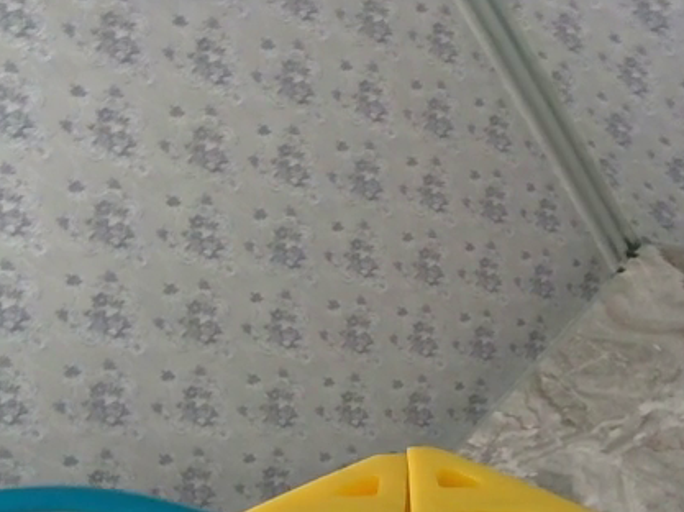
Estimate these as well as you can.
The surface at (199, 214) appears at a camera distance of 0.65 m.
Of the two, the surface at (17, 445) and the surface at (660, 227), the farther is the surface at (660, 227).
The range from the camera to the surface at (633, 271) is 0.76 m.
From where the picture was taken, the surface at (668, 460) is about 0.53 m away.
In camera coordinates, the surface at (38, 41) has a depth of 0.58 m.
